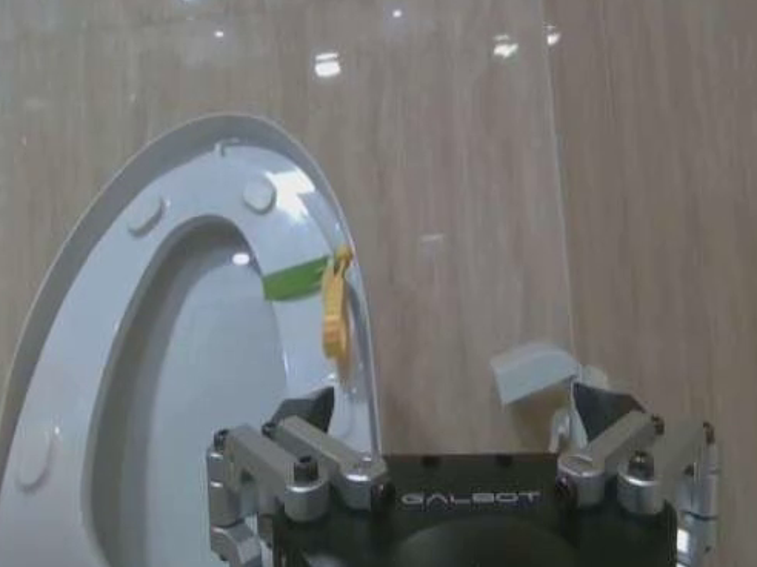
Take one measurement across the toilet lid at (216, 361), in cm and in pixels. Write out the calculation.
True size: about 37.2 cm
Edge pixels: (14, 361), (370, 361)
Size in pixels = 370 - 14 = 356 px
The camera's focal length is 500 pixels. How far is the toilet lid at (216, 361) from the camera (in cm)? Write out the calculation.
Depth = focal length * true size / size in pixels = 500 * 37.2 / 356 = 52.2 cm
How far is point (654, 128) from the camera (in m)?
0.51
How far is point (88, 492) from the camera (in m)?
0.48
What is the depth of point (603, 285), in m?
0.69
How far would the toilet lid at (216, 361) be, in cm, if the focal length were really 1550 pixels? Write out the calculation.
Depth = focal length * true size / size in pixels = 1550 * 37.2 / 356 = 162.0 cm
